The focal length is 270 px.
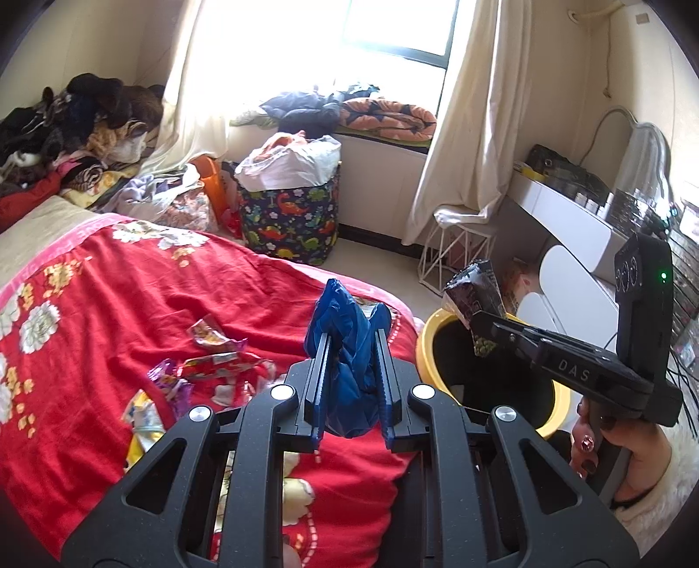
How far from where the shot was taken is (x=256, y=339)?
31.2 centimetres

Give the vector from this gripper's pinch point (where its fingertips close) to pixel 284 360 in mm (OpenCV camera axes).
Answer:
(-76, 63, 171)

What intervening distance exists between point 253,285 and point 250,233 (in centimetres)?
103.9

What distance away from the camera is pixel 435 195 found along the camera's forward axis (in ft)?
4.232

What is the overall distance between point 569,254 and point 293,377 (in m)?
0.898

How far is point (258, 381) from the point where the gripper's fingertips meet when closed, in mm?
165

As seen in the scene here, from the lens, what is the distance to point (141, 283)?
331mm

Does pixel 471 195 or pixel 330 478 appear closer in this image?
pixel 330 478

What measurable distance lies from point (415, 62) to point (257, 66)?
1.202 meters

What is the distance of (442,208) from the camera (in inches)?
49.90

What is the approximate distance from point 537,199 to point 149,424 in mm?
1288

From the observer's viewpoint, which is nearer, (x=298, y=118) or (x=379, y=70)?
(x=298, y=118)

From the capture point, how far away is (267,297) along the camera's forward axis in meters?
0.384

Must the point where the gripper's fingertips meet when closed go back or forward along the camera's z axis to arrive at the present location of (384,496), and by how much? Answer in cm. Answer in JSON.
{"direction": "forward", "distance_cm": 6.5}

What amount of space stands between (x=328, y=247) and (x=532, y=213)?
1018 millimetres

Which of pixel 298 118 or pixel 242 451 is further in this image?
pixel 298 118

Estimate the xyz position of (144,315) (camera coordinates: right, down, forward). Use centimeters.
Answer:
(-28.2, 5.2, 29.0)

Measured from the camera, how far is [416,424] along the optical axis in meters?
0.066

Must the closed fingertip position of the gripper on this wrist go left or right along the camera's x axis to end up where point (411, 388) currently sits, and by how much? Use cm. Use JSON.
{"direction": "right", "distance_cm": 1.9}

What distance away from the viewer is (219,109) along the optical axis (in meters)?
1.297

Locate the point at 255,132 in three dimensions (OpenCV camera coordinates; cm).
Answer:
(-59.3, -92.2, 145.4)

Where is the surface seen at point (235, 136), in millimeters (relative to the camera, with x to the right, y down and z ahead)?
(-741, -926, 1466)

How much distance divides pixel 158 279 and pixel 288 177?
2.800ft

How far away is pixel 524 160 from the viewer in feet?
3.881

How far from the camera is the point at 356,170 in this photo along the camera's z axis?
4.778 feet

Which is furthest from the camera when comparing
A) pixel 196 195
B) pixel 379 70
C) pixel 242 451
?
pixel 379 70

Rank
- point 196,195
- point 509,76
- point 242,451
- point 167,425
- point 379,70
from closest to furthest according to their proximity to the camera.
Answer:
point 242,451 → point 167,425 → point 509,76 → point 196,195 → point 379,70
